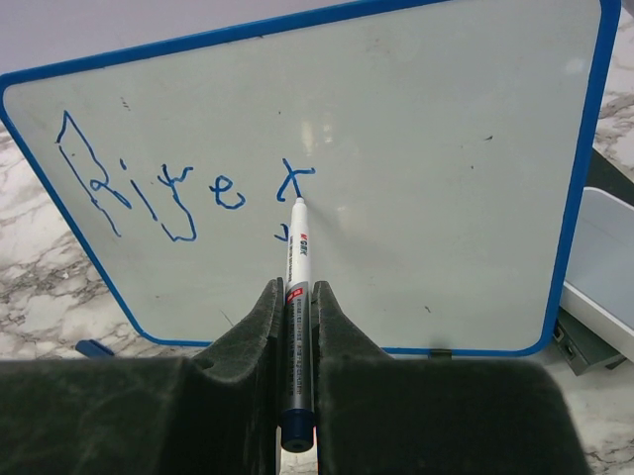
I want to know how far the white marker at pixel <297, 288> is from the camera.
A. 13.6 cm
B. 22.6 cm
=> A.
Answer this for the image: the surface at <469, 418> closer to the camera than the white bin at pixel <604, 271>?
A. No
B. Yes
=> B.
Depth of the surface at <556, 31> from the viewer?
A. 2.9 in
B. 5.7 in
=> B.
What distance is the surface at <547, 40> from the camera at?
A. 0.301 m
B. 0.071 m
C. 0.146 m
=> C.
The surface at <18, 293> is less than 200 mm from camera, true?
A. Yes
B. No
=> B.
